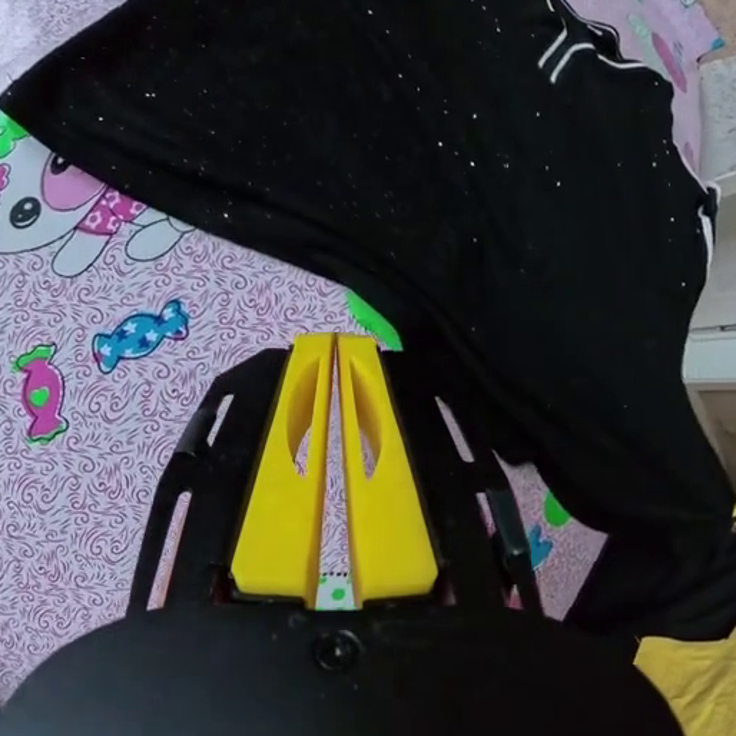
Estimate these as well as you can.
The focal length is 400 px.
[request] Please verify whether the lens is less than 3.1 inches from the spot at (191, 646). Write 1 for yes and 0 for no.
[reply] 1
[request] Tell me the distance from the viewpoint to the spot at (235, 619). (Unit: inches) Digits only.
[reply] 2.0
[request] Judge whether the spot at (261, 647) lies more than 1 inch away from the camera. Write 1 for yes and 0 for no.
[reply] 1
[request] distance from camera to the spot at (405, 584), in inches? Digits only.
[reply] 2.5
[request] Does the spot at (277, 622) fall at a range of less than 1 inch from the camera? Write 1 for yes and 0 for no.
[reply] 0
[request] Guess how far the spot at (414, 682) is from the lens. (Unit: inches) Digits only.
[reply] 1.8
